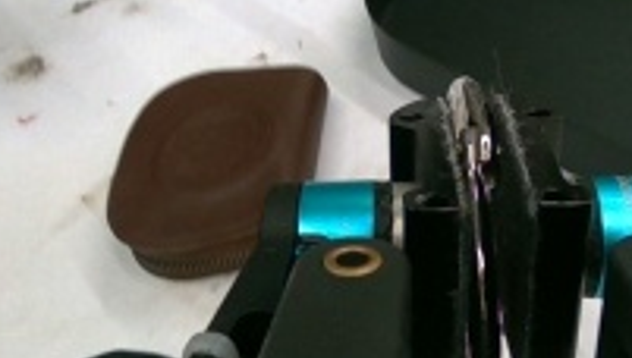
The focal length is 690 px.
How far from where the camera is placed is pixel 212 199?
11.03 inches

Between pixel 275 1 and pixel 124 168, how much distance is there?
169 mm

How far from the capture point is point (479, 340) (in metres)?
0.09

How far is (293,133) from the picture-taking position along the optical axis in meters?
0.30

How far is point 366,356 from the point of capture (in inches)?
2.36

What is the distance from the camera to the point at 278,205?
0.10 metres

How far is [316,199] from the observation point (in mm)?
96

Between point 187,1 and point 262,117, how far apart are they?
0.18 m

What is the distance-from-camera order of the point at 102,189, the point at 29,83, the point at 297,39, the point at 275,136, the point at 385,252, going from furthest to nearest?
the point at 29,83 > the point at 297,39 > the point at 102,189 > the point at 275,136 > the point at 385,252

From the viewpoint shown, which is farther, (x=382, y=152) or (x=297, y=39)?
(x=297, y=39)

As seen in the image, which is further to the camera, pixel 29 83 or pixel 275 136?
pixel 29 83

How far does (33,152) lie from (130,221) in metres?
0.13

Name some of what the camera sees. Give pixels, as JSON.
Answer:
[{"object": "ring", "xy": [466, 149]}]

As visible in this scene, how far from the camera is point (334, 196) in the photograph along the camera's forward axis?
3.80 inches

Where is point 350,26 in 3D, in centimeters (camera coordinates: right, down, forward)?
(2.0, -8.5, 38.5)

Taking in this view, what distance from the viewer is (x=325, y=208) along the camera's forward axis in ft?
0.31

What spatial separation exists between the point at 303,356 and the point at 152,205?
9.24 inches

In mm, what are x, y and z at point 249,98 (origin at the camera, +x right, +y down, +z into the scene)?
(-29, -36, 319)
